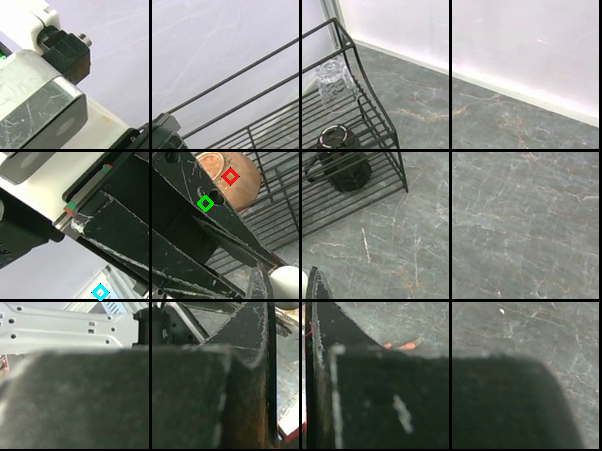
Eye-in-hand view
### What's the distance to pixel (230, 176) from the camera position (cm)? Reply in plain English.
Maybe 56.5 centimeters.

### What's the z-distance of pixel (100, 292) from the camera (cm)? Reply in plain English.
81.2 centimeters or so.

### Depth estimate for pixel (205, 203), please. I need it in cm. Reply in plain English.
Roughly 19.9 centimeters.

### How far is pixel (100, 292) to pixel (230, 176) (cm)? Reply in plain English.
It's about 47.5 centimeters.

